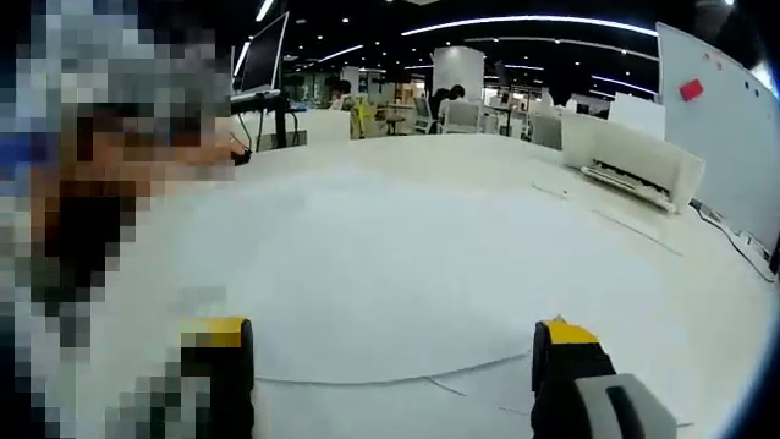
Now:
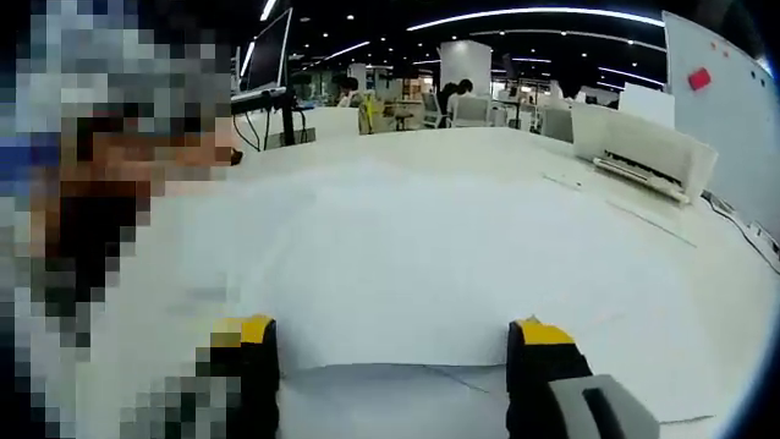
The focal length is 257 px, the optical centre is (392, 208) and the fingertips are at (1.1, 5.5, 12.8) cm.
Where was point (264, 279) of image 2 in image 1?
[255, 282]
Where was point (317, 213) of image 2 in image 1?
[308, 217]
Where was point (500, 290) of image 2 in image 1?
[490, 298]
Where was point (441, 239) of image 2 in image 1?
[429, 246]
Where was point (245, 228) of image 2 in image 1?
[238, 231]
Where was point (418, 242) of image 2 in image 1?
[407, 249]
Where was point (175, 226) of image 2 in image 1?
[170, 228]
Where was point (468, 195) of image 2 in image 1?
[456, 203]
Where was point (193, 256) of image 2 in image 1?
[187, 257]
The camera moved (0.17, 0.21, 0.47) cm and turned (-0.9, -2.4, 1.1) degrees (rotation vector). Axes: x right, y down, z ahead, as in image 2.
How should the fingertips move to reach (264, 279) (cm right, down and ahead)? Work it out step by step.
Same point in image 1: (255, 282)
Lens distortion: too large to triangulate
Depth by eye ≈ 14.9 cm
Right of the camera ≈ -8.4 cm
Down from the camera ≈ 4.6 cm
From the fingertips = (right, down, depth) - fingertips = (-8.4, 4.6, 14.9) - (1.1, 5.5, 12.8) = (-9.5, -0.9, 2.1) cm
Would closing now pinch that exact spot? no
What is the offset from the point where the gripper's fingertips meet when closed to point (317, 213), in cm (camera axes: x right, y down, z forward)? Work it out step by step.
Same point in image 1: (308, 217)
Lens distortion: small
With the camera's turn undone = (308, 217) rotated by (0.9, 2.4, -1.1) degrees = (320, 214)
Shift in x = 320 - 317 = 3 px, too small to triangulate
Depth by eye ≈ 23.7 cm
Right of the camera ≈ -7.2 cm
Down from the camera ≈ 0.5 cm
From the fingertips = (right, down, depth) - fingertips = (-7.2, 0.5, 23.7) - (1.1, 5.5, 12.8) = (-8.3, -5.0, 10.9) cm
Would closing now pinch that exact spot? no
